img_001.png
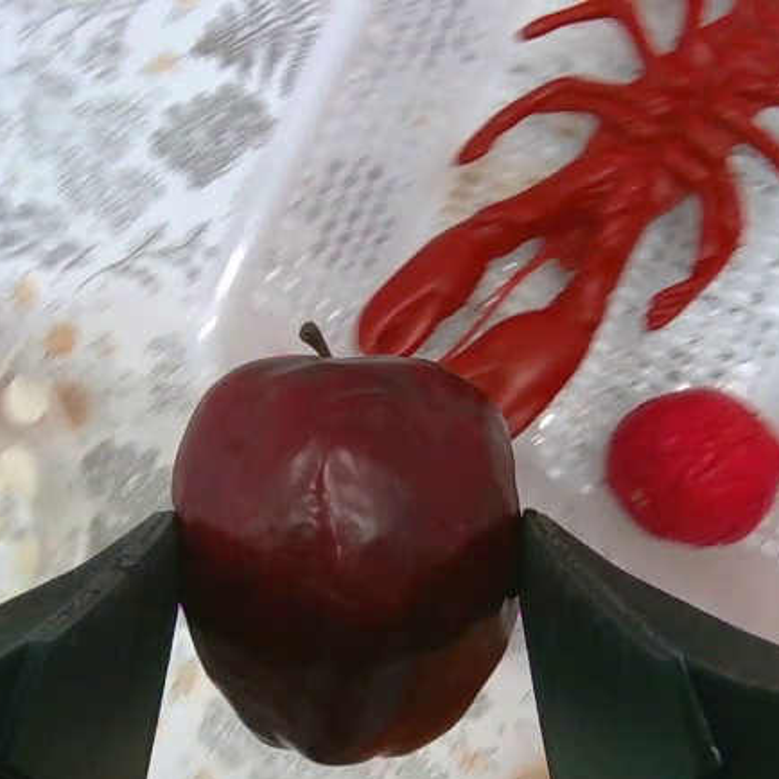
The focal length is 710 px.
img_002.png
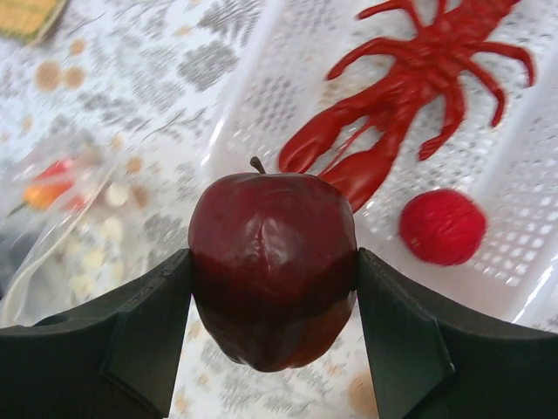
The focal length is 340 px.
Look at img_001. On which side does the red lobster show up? right
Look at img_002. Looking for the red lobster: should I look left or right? right
